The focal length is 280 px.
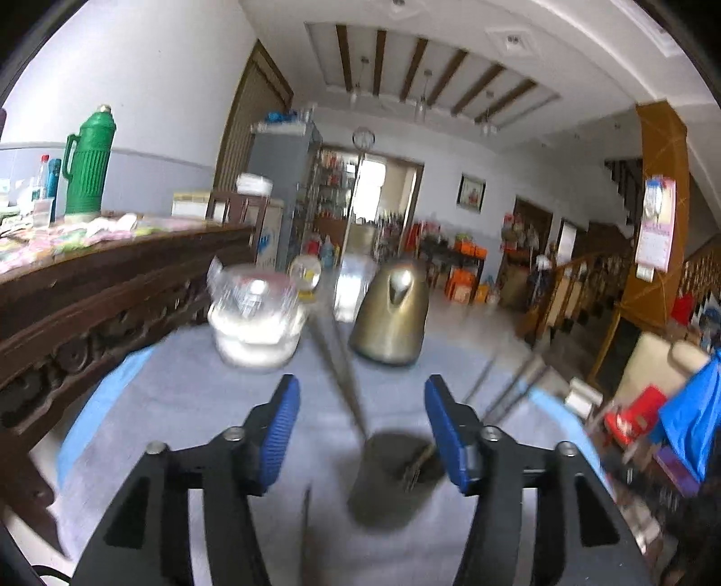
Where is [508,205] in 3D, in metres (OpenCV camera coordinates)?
(2.789, -1.942, 4.392)

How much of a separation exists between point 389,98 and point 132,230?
4.132 meters

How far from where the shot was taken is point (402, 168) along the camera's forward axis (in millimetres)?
4369

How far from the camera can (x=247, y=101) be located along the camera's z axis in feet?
6.748

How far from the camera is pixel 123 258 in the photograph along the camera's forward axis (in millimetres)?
323

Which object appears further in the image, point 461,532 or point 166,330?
point 166,330

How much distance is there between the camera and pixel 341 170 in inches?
170.24

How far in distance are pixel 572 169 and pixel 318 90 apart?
187.08 inches

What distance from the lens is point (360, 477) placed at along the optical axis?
219 millimetres

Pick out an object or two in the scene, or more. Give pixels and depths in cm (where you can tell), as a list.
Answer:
- dark metal utensil cup (388, 478): 20.0 cm
- green thermos (88, 162)
- brass kettle (392, 316): 53.5 cm
- plastic-wrapped white bowl (255, 329): 41.5 cm
- dark carved wooden table (90, 289)

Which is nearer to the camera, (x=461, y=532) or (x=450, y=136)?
(x=461, y=532)

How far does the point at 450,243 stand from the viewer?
430.8 cm

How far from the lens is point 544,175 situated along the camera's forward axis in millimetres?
4079

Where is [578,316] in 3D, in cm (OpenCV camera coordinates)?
(280.1, 8.5, 273.4)

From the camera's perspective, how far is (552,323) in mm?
2780

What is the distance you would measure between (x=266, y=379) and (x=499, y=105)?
3986 mm

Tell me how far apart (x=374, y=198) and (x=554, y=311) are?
345.4 centimetres

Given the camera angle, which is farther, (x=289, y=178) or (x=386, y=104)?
(x=386, y=104)
